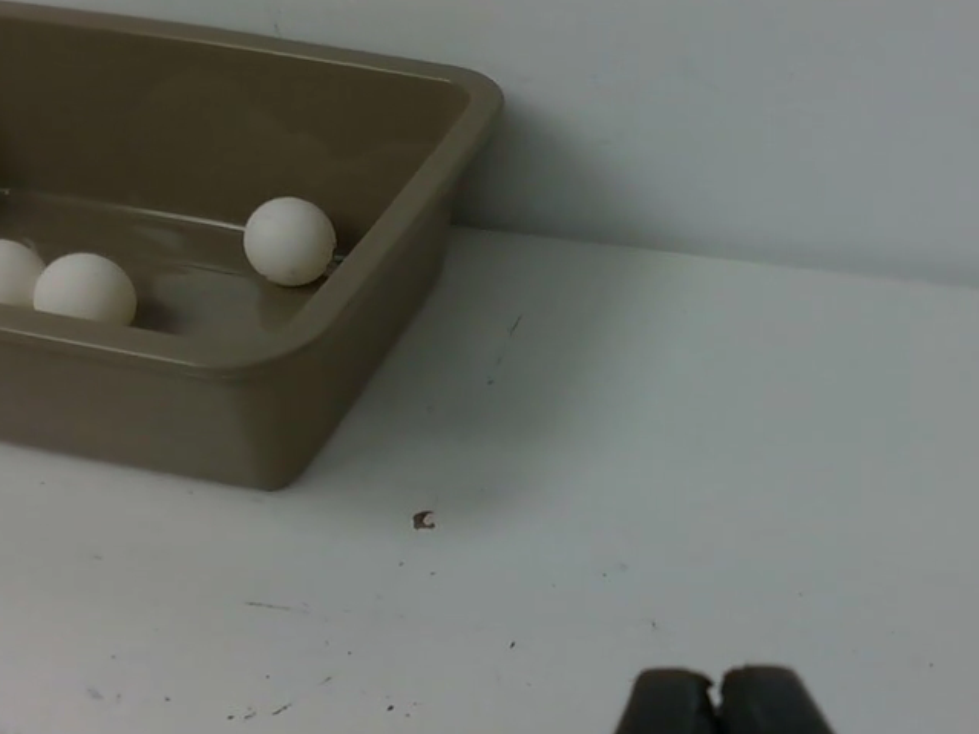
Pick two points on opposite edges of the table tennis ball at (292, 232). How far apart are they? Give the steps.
Real span ≈ 3.9 cm
Edges: (269, 279), (307, 203)
Apparent span = √((307 − 269)² + (279 − 203)²) = 85 px
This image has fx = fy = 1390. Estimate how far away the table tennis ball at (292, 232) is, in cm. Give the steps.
Depth = focal length × real span / apparent span = 1390 × 3.9 / 85 = 63.8 cm
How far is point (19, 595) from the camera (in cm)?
49.8
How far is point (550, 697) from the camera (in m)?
0.465
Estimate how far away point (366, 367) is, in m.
0.578
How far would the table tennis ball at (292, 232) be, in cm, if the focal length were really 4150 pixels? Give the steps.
Depth = focal length × real span / apparent span = 4150 × 3.9 / 85 = 190.4 cm
